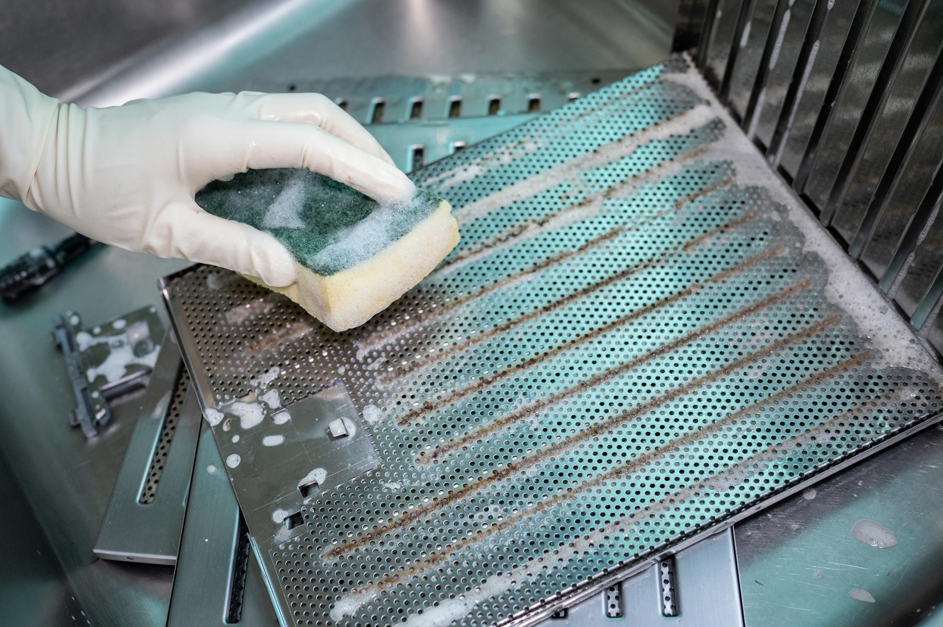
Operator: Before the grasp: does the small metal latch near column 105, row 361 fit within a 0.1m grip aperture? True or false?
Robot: True
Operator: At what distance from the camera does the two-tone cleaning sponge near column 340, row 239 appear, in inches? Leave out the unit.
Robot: 21.9
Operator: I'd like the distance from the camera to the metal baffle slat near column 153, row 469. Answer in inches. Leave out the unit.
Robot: 23.4
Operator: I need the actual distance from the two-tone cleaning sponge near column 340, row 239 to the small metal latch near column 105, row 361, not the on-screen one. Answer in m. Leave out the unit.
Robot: 0.178
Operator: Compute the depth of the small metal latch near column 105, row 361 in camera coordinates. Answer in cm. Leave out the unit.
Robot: 64.7
